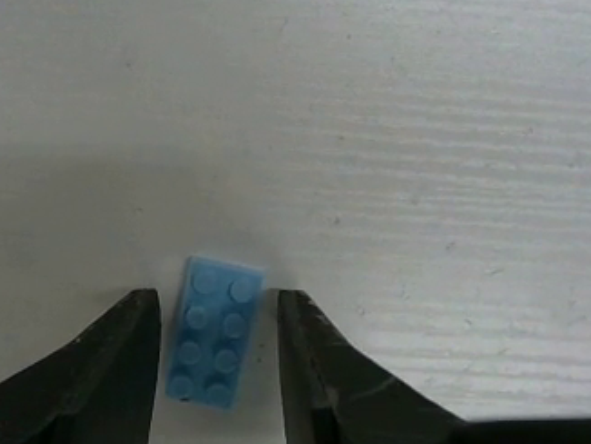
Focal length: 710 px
Tell me how far into the scene pixel column 432, row 191 sits, measured from the camera. Reply in plain English.
=> The scene depth at pixel column 432, row 191 is 150 millimetres.
is pixel column 42, row 421 nearer to camera compared to pixel column 269, row 385
Return a boolean.
=> true
What is the depth value of pixel column 376, row 279? Reply in plain English.
=> From the lens, pixel column 376, row 279 is about 153 millimetres away.
Pixel column 432, row 191 from pixel column 42, row 421, distance? Reply in plain English.
=> Measured in 3D, the distance from pixel column 432, row 191 to pixel column 42, row 421 is 96 millimetres.
If I'm looking through this camera, how far away is pixel column 387, row 151? Reply in plain English.
=> Pixel column 387, row 151 lies at roughly 148 millimetres from the camera.
Looking at this photo, what's the depth of pixel column 553, row 263? Reply in plain English.
=> Relative to the camera, pixel column 553, row 263 sits at a depth of 155 millimetres.
I'd like to know the distance between pixel column 376, row 279 and pixel column 387, row 151. Reply in plain English.
=> The estimated distance from pixel column 387, row 151 to pixel column 376, row 279 is 27 millimetres.
I'd like the distance from the camera to pixel column 546, row 274. Reply in plain English.
=> Pixel column 546, row 274 lies at roughly 155 millimetres from the camera.
